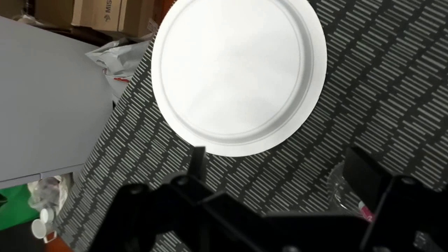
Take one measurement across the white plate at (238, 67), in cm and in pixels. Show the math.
Real size ≈ 25.6 cm
Edge pixels: (152, 78), (324, 78)
Size in pixels = 324 - 152 = 172 px
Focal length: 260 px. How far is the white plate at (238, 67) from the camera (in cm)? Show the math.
Distance from the camera = focal length × real size / size in pixels = 260 × 25.6 / 172 = 38.7 cm
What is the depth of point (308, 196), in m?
0.344
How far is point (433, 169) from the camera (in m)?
0.295
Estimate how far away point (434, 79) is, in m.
0.291
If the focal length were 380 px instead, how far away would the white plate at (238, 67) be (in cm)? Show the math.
Distance from the camera = focal length × real size / size in pixels = 380 × 25.6 / 172 = 56.6 cm
